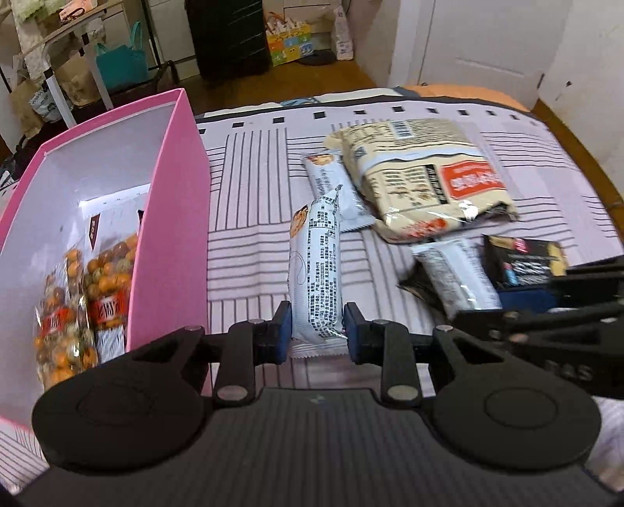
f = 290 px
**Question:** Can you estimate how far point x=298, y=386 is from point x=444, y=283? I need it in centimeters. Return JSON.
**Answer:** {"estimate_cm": 12.2}

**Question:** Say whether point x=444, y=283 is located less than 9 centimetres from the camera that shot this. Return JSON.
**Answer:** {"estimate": false}

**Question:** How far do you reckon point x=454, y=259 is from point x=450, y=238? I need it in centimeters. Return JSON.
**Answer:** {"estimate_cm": 9.6}

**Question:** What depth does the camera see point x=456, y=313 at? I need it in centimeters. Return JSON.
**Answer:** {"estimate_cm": 15.4}

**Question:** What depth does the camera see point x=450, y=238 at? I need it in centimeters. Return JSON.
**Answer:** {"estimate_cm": 25.3}

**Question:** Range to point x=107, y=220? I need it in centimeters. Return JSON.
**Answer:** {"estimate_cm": 24.5}

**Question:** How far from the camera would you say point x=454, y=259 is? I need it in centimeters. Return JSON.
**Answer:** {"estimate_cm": 16.7}

